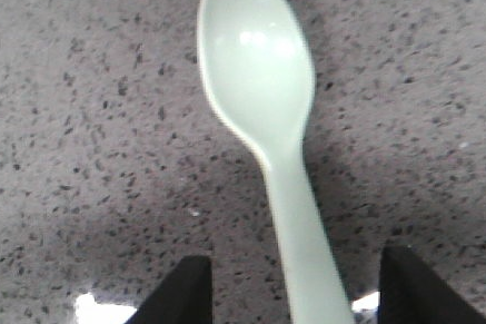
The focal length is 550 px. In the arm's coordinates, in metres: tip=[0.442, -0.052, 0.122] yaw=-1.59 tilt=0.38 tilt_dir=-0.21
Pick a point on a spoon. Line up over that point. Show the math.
Spoon: at (253, 49)
Spot straight below the gripper: (282, 248)
Offset right in the image ≈ -0.009 m
Offset up in the image ≈ 0.059 m
Image right, in the arm's axes = (cos(yaw), sin(yaw)) = (cos(-1.59), sin(-1.59)) = (-0.019, -1.000)
Image up, in the arm's axes = (-sin(yaw), cos(yaw)) = (1.000, -0.019)
Move = offset right × image right + offset up × image up = -0.009 × (-0.019, -1.000) + 0.059 × (1.000, -0.019) = (0.059, 0.008) m
Target = tip + move = (0.442, -0.052) + (0.059, 0.008) = (0.501, -0.044) m
Distance to move = √(0.059² + 0.008²) = 0.060 m
Already lined up (within 0.02 m)? 0.060 ≥ 0.02, so no
